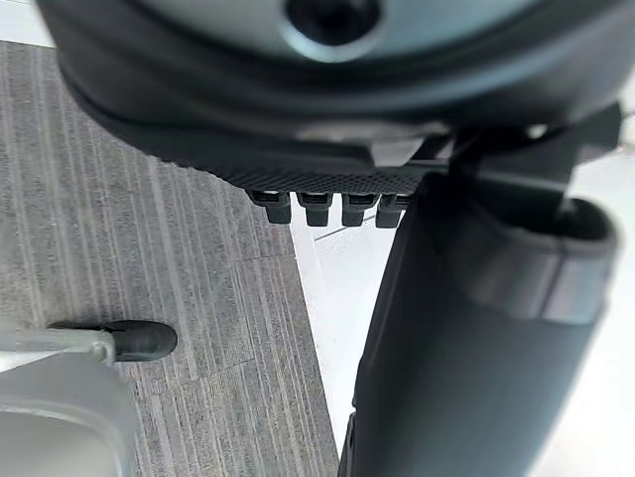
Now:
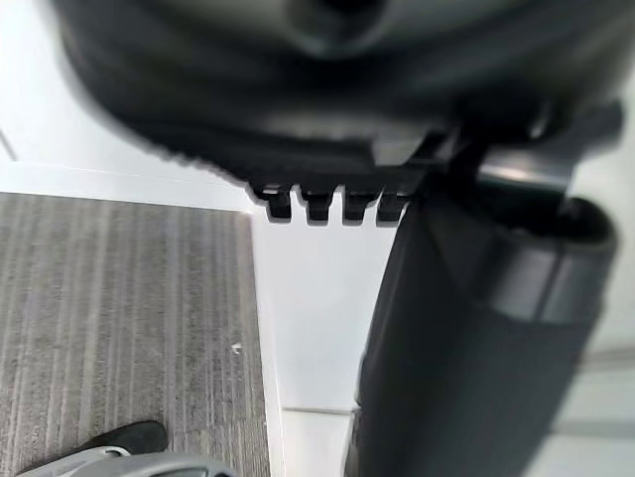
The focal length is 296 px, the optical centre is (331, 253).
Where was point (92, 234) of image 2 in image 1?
hidden
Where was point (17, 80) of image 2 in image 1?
out of view
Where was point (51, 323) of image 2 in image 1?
[109, 166]
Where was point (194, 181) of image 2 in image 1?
hidden
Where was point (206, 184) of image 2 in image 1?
hidden
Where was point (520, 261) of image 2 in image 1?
on the gripper
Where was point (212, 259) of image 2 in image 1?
hidden
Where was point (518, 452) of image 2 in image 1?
on the gripper
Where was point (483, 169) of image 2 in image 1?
moved
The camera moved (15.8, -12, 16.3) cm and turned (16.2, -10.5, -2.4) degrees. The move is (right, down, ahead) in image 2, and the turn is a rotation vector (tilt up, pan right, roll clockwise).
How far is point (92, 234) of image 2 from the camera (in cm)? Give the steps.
Same point in image 1: hidden, so can't triangulate
Depth ≈ 55.0 cm
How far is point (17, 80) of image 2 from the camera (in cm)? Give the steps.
Same point in image 1: out of view, so can't triangulate
Depth ≈ 34.1 cm
